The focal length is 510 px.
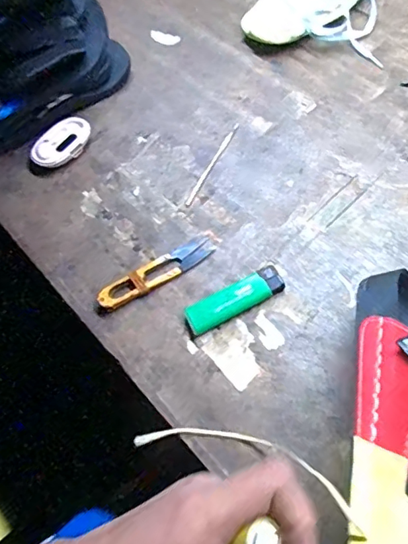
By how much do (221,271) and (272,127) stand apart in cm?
16.6

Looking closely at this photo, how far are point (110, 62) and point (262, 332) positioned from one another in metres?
0.325

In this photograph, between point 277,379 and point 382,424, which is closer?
point 382,424

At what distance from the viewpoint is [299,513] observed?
0.241 metres

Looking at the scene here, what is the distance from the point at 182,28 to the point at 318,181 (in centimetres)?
26.9

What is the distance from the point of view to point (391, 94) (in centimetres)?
48.9

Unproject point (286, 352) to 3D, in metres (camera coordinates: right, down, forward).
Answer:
(0.063, 0.060, 0.389)

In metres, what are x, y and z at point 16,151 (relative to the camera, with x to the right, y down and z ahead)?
(-0.187, -0.123, 0.519)

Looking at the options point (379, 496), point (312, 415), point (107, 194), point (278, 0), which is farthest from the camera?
point (278, 0)

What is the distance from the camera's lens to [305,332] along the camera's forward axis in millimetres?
394

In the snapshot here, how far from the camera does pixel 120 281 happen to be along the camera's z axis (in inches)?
16.99

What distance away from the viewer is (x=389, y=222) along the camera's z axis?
424 millimetres

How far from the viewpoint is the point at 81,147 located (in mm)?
507

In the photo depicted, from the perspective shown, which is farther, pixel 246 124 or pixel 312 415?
pixel 246 124

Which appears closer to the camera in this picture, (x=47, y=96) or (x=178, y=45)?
(x=47, y=96)

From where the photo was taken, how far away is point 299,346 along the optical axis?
1.277 feet

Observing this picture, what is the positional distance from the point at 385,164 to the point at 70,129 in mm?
310

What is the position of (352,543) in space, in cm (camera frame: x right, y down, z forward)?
(7.1, 12.8, 24.9)

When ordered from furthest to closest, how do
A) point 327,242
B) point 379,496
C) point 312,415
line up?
point 327,242
point 312,415
point 379,496

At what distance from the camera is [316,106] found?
49.7 centimetres

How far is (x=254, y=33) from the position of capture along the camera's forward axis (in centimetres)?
53.8

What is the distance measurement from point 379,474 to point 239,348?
15.9 cm
